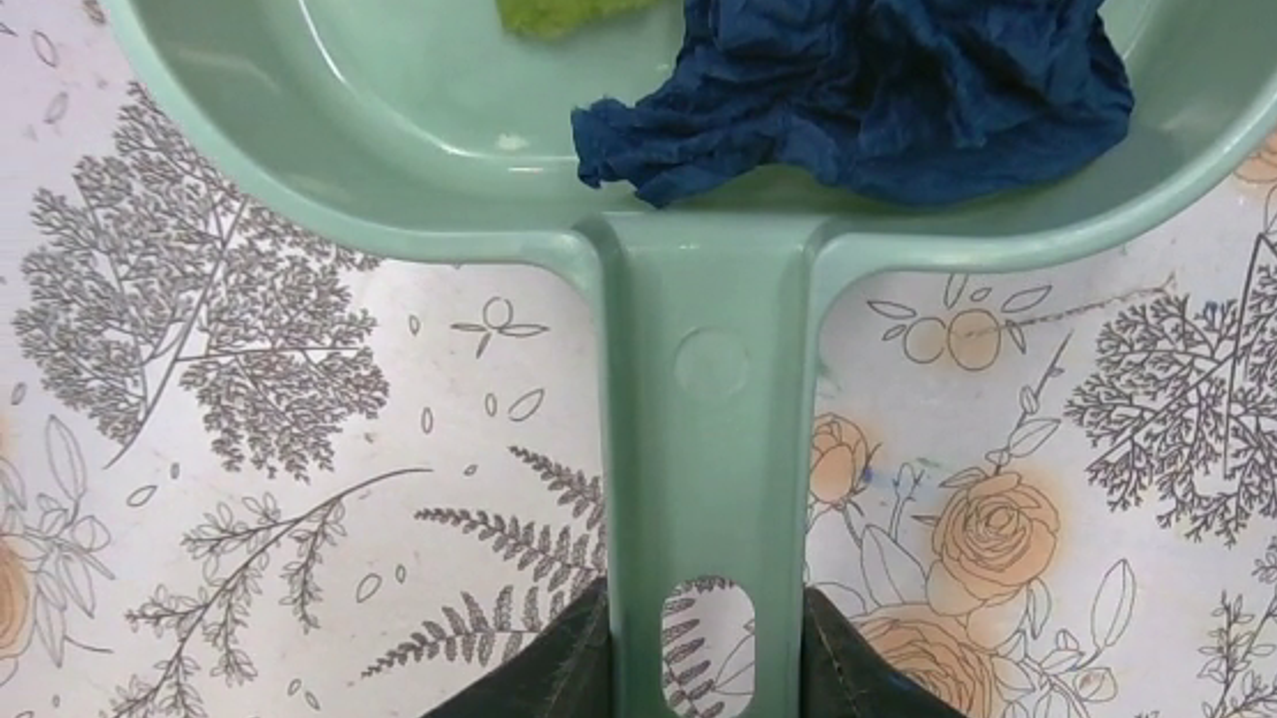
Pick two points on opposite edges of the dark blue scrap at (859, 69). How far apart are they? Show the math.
True size ≈ 5.5 cm
Endpoints: (672, 71), (1123, 67)
Apparent size = sqrt((1123 - 672)^2 + (71 - 67)^2) = 451 px
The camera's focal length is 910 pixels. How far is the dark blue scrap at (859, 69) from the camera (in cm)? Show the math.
Depth = focal length * true size / apparent size = 910 * 5.5 / 451 = 11.1 cm
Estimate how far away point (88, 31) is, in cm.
19.4
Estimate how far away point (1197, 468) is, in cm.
19.0
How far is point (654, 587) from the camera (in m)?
0.122
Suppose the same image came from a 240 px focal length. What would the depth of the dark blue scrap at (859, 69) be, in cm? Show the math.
Depth = focal length * true size / apparent size = 240 * 5.5 / 451 = 2.9 cm
